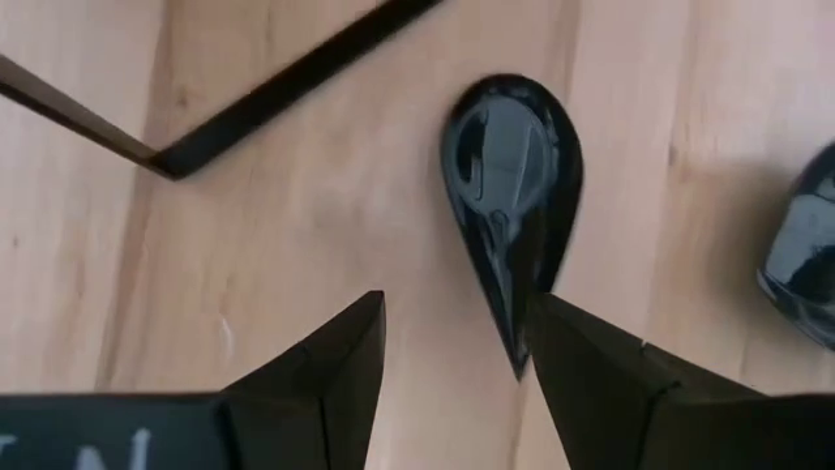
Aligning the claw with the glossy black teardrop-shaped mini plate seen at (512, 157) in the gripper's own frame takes 2 cm right and 3 cm up.
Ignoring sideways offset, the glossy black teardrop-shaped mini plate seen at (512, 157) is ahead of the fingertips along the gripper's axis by 4 cm.
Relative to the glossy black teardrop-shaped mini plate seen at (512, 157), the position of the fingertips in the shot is lower.
